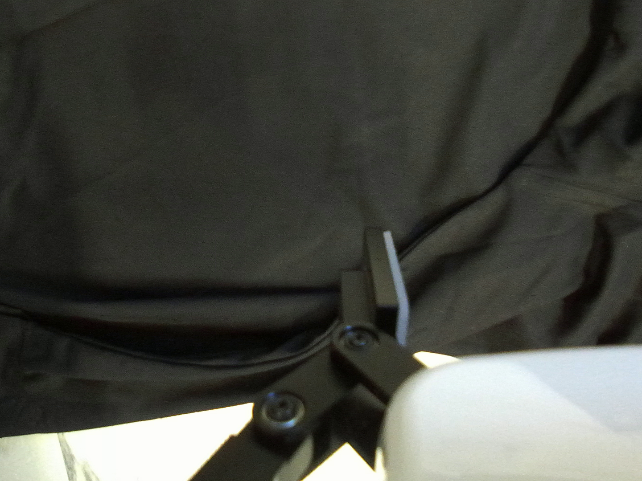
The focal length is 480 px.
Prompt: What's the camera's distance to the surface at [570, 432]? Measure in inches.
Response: 2.5 inches.

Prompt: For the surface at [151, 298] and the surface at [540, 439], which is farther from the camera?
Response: The surface at [151, 298].

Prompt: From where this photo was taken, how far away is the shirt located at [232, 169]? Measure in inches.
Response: 12.3 inches.

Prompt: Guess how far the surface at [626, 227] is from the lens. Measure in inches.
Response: 10.4 inches.

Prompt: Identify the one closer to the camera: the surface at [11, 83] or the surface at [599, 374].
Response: The surface at [599, 374].

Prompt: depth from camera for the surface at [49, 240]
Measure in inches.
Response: 13.2 inches.

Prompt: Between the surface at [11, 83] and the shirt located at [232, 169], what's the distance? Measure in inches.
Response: 6.3 inches.

